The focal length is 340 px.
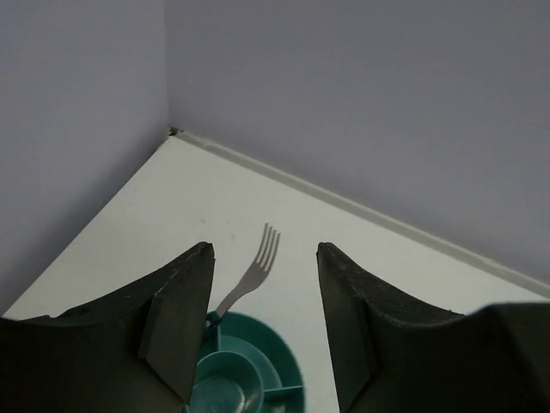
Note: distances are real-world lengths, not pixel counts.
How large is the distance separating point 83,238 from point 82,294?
0.08 m

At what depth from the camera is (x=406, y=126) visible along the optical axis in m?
0.46

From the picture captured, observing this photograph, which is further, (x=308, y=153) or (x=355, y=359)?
(x=308, y=153)

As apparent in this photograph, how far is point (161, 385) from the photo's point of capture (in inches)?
3.39

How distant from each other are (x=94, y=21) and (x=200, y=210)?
10.26 inches

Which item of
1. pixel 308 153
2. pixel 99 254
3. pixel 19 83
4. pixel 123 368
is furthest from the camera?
pixel 308 153

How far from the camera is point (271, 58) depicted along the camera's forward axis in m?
0.45

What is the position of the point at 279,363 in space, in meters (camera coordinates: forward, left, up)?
(0.313, -0.002, -0.142)

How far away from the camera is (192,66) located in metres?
0.49

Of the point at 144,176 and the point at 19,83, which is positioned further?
the point at 144,176

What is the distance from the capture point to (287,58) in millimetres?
442

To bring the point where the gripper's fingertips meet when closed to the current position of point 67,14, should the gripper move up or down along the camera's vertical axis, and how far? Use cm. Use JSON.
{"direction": "up", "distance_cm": 19.9}

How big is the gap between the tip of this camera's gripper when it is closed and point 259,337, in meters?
0.20

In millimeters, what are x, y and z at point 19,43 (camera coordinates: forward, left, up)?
(278, 215, 140)

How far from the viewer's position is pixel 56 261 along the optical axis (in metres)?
0.40

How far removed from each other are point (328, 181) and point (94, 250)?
37.7 cm

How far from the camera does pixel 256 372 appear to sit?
0.975 feet

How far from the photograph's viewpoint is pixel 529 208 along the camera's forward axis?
1.609 ft

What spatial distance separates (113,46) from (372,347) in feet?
1.43

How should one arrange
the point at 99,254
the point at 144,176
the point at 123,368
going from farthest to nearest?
the point at 144,176
the point at 99,254
the point at 123,368

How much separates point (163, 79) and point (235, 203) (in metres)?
0.22

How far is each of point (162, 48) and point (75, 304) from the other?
0.36 meters

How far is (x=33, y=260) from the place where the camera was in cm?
40.0

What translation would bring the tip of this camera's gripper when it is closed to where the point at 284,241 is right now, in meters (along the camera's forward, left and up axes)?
(0.353, -0.017, -0.028)

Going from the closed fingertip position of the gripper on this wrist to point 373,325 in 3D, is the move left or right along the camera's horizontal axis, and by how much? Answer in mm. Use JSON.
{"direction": "right", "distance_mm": 25}

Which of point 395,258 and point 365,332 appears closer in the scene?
point 365,332

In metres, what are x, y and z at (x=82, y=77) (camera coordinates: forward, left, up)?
(0.358, 0.210, 0.144)
